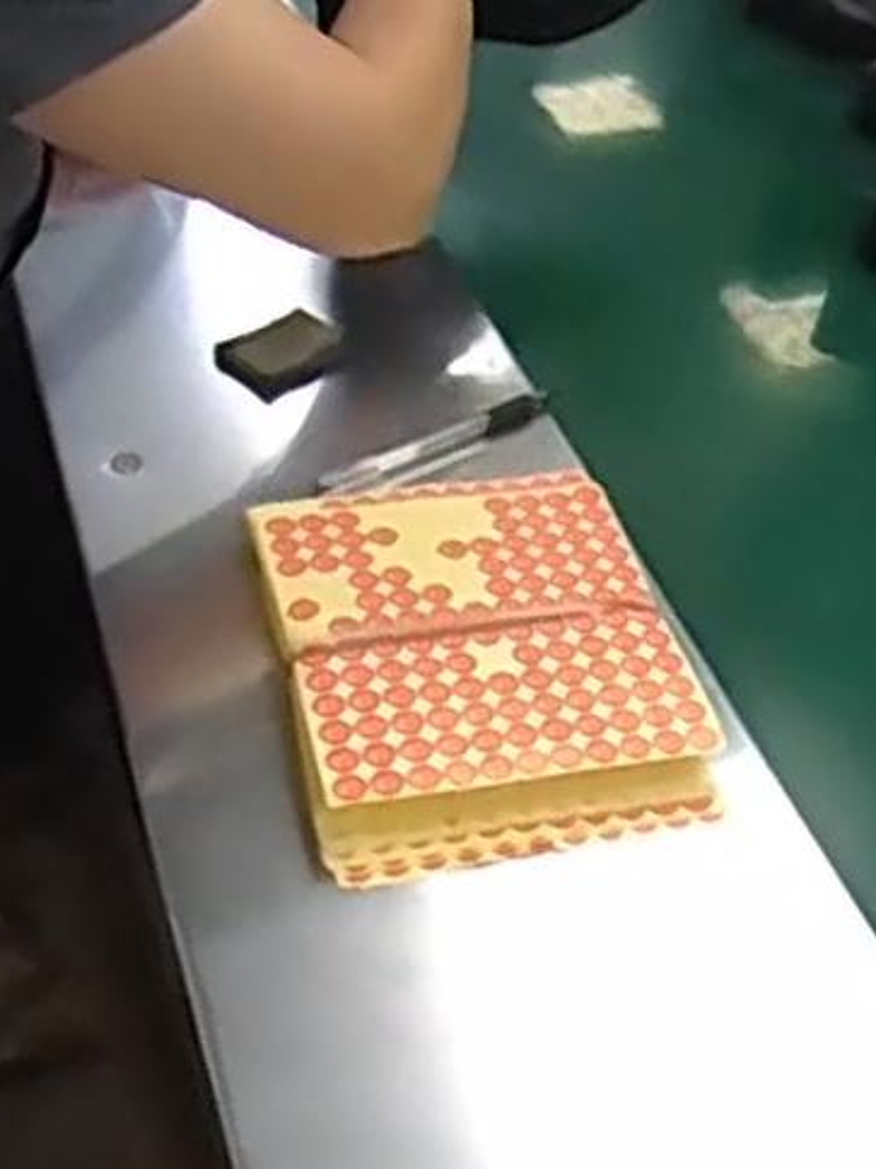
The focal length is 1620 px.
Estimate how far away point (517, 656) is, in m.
0.663
